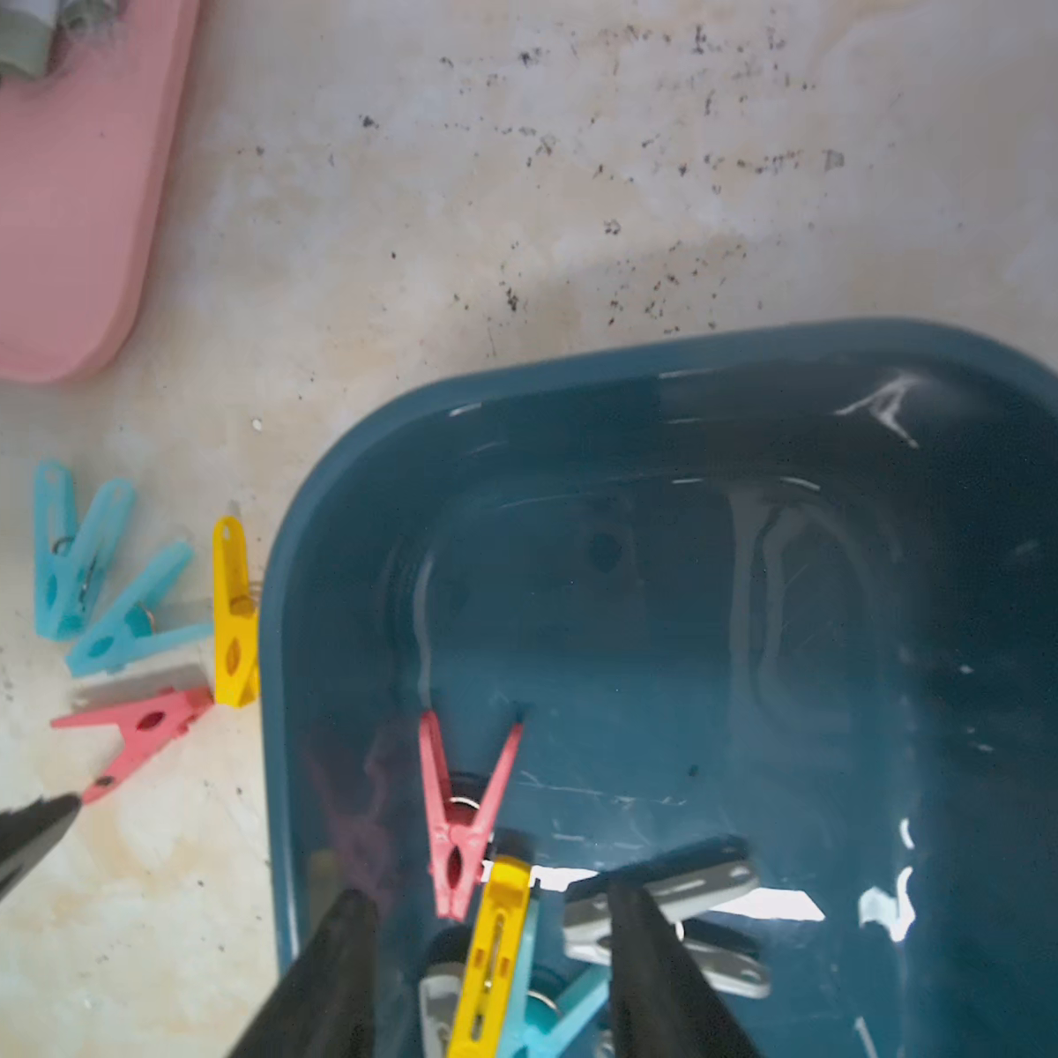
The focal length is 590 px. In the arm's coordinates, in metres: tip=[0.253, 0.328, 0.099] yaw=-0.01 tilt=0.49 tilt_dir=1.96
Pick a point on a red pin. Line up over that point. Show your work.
Red pin: at (464, 815)
Going straight down, the gripper lands at: (560, 723)
Error right in the picture: about -0.030 m
Error up in the picture: about -0.027 m
Picture right, in the arm's axes = (cos(yaw), sin(yaw)) = (cos(-0.01), sin(-0.01)) = (1.000, -0.010)
Picture up, in the arm's axes = (-sin(yaw), cos(yaw)) = (0.010, 1.000)
Move = error right * picture right + error up * picture up = -0.030 * (1.000, -0.010) + (-0.027) * (0.010, 1.000) = (-0.030, -0.027) m
Target = tip + move = (0.253, 0.328) + (-0.030, -0.027) = (0.223, 0.301) m
Length of the move = sqrt((-0.030)^2 + (-0.027)^2) = 0.040 m
Lined up to begin with (within 0.02 m)? 0.040 >= 0.02, so no
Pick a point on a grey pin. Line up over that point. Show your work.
Grey pin: at (704, 888)
Going straight down, the gripper lands at: (560, 723)
Error right in the picture: about 0.041 m
Error up in the picture: about -0.041 m
Picture right, in the arm's axes = (cos(yaw), sin(yaw)) = (cos(-0.01), sin(-0.01)) = (1.000, -0.010)
Picture up, in the arm's axes = (-sin(yaw), cos(yaw)) = (0.010, 1.000)
Move = error right * picture right + error up * picture up = 0.041 * (1.000, -0.010) + (-0.041) * (0.010, 1.000) = (0.041, -0.041) m
Target = tip + move = (0.253, 0.328) + (0.041, -0.041) = (0.294, 0.287) m
Length of the move = sqrt(0.041^2 + (-0.041)^2) = 0.058 m
Lined up to begin with (within 0.02 m)? 0.058 >= 0.02, so no
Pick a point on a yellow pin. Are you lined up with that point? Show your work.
Yellow pin: at (491, 963)
Going straight down, the gripper lands at: (560, 723)
Error right in the picture: about -0.019 m
Error up in the picture: about -0.064 m
Picture right, in the arm's axes = (cos(yaw), sin(yaw)) = (cos(-0.01), sin(-0.01)) = (1.000, -0.010)
Picture up, in the arm's axes = (-sin(yaw), cos(yaw)) = (0.010, 1.000)
Move = error right * picture right + error up * picture up = -0.019 * (1.000, -0.010) + (-0.064) * (0.010, 1.000) = (-0.020, -0.064) m
Target = tip + move = (0.253, 0.328) + (-0.020, -0.064) = (0.233, 0.264) m
Length of the move = sqrt((-0.020)^2 + (-0.064)^2) = 0.067 m
Lined up (within 0.02 m)? 0.067 >= 0.02, so no
